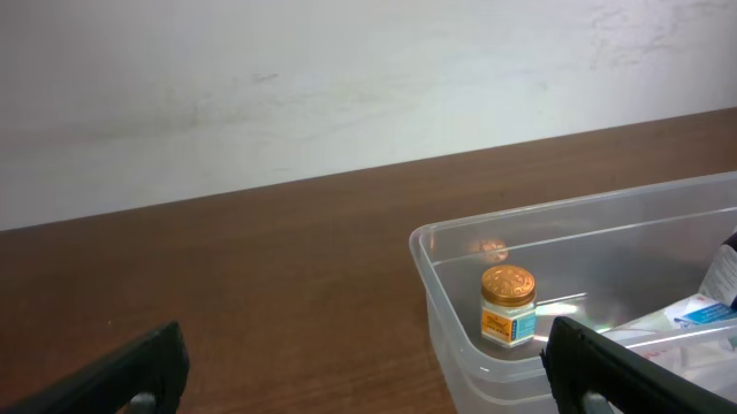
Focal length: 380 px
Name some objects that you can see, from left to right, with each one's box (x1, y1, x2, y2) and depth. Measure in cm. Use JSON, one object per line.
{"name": "clear plastic bin", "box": [410, 172, 737, 414], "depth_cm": 32.1}
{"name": "small jar with copper lid", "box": [481, 264, 537, 347], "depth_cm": 27.4}

